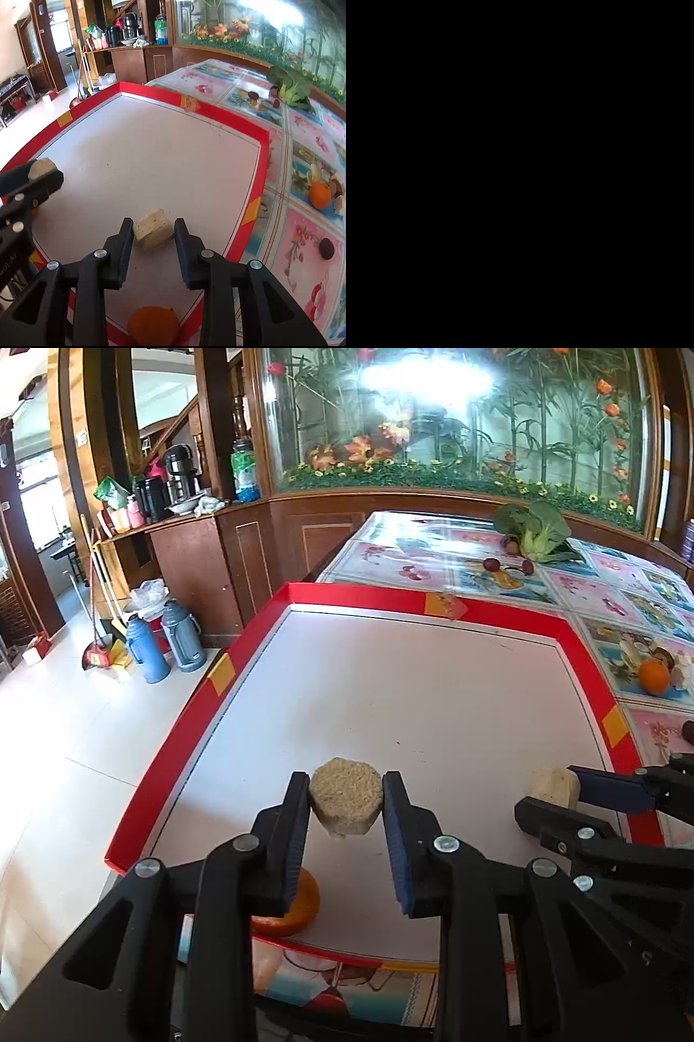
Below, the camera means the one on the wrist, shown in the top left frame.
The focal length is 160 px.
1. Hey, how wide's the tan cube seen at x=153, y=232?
~2.6 cm
